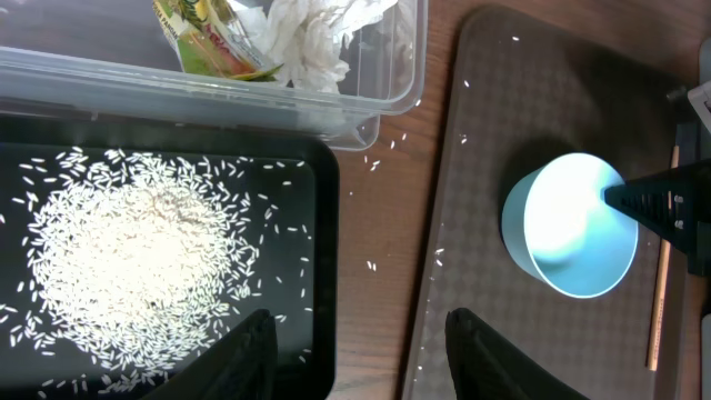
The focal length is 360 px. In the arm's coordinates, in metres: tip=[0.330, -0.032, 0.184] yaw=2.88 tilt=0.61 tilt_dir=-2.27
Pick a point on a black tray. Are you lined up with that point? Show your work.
Black tray: pixel (33, 138)
Spot straight below the gripper: (286, 263)
Error right in the image: about -0.165 m
Error up in the image: about 0.084 m
Image right, in the arm's axes = (cos(yaw), sin(yaw)) = (cos(2.88), sin(2.88)) = (-0.966, 0.259)
Image up, in the arm's axes = (-sin(yaw), cos(yaw)) = (-0.259, -0.966)
Move = error right * image right + error up * image up = -0.165 * (-0.966, 0.259) + 0.084 * (-0.259, -0.966) = (0.138, -0.124) m
Goal = tip + move = (0.330, -0.032) + (0.138, -0.124) = (0.468, -0.156) m
Length of the move = sqrt(0.138^2 + (-0.124)^2) = 0.186 m
Lined up (within 0.02 m)? 0.186 >= 0.02, so no
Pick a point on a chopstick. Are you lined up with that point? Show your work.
Chopstick: pixel (660, 283)
Spot straight below the gripper: (286, 263)
Error right in the image: about 0.388 m
Error up in the image: about -0.026 m
Image right, in the arm's axes = (cos(yaw), sin(yaw)) = (cos(2.88), sin(2.88)) = (-0.966, 0.259)
Image up, in the arm's axes = (-sin(yaw), cos(yaw)) = (-0.259, -0.966)
Move = error right * image right + error up * image up = 0.388 * (-0.966, 0.259) + (-0.026) * (-0.259, -0.966) = (-0.368, 0.126) m
Goal = tip + move = (0.330, -0.032) + (-0.368, 0.126) = (-0.038, 0.094) m
Length of the move = sqrt((-0.368)^2 + 0.126^2) = 0.389 m
Lined up (within 0.02 m)? 0.389 >= 0.02, so no
